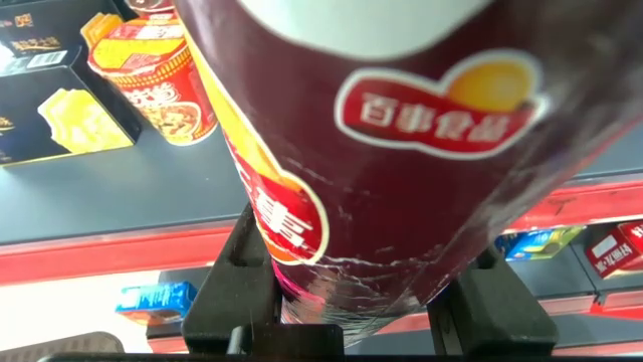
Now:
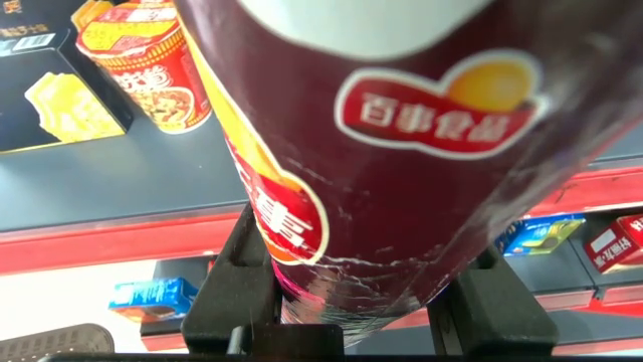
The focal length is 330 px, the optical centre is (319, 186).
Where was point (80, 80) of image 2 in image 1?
[91, 96]
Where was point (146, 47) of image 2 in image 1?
[155, 66]
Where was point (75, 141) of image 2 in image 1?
[85, 152]
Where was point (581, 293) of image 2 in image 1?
[582, 298]
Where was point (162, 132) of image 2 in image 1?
[169, 144]
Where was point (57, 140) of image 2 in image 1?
[68, 151]
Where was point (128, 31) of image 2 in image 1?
[137, 49]
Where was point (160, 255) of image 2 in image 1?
[167, 266]
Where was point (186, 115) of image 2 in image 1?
[193, 128]
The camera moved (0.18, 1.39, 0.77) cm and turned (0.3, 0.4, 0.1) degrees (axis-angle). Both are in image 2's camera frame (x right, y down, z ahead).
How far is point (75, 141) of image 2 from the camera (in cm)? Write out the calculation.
Match in image 1: (85, 152)
Lens distortion: small
Corrected for the turn = (85, 152) rotated by (-0.3, -0.4, -0.1) degrees = (82, 154)
Parallax in y = 154 − 141 = 13 px
Pixels from centre = 154 − 186 = -32 px
Depth = (focal length × move down − pixels from centre × move ahead) / parallax = (330 × 1.39 − (-32) × 0.77) / 13 = (458.7 − (-24.64)) / 13 = 483.34 / 13 = 37.2 cm
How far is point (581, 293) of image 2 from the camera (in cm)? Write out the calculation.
Match in image 1: (582, 298)
Lens distortion: small
Corrected for the turn = (582, 298) rotated by (-0.3, -0.4, -0.1) degrees = (579, 299)
Parallax in y = 299 − 293 = 6 px, too small to triangulate
Estimated depth ≈ 63.7 cm
